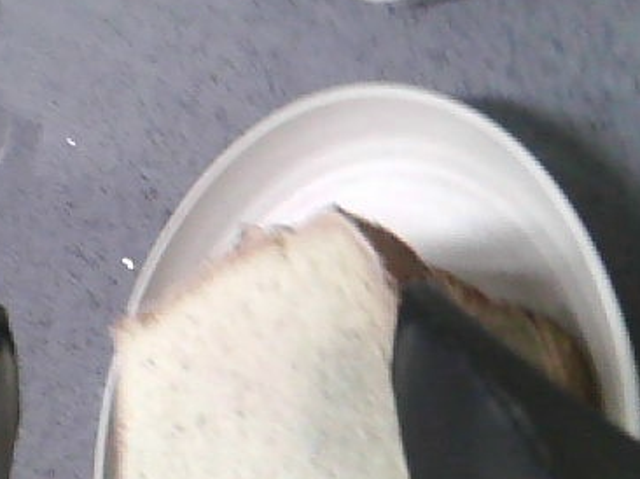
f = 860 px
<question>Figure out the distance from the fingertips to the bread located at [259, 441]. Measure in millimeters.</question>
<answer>110 millimeters</answer>
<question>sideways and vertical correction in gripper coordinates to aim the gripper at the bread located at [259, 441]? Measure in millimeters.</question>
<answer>right 13 millimeters; down 78 millimeters</answer>
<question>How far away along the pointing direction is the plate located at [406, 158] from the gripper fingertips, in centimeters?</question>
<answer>14.8 centimeters</answer>
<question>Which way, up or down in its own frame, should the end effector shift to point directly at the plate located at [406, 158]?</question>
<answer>down</answer>
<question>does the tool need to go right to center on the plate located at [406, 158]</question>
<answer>yes</answer>
